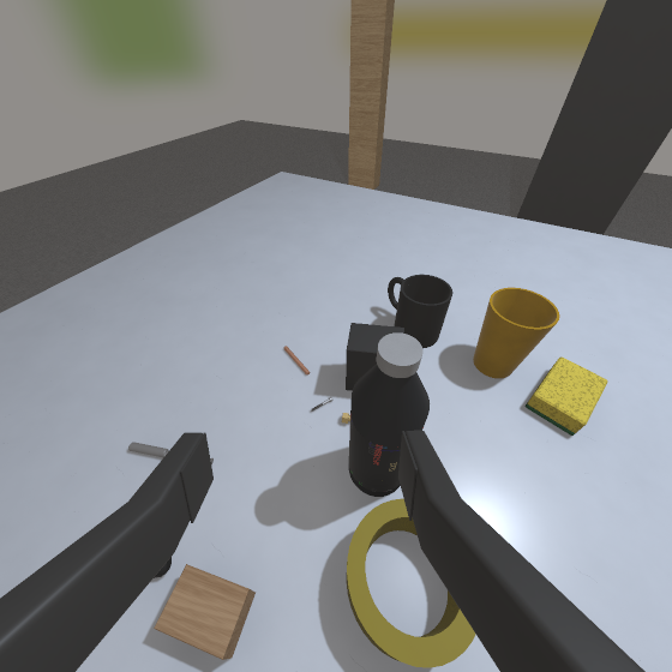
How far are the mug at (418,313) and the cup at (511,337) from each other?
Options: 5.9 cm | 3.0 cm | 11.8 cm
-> 11.8 cm
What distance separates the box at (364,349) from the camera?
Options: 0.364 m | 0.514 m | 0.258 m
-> 0.364 m
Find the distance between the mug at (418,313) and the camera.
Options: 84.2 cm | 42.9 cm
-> 42.9 cm
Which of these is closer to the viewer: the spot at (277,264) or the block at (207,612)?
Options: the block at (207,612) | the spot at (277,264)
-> the block at (207,612)
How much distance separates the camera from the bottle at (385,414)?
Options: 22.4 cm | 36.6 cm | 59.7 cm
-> 22.4 cm
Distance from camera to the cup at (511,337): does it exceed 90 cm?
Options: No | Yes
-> No
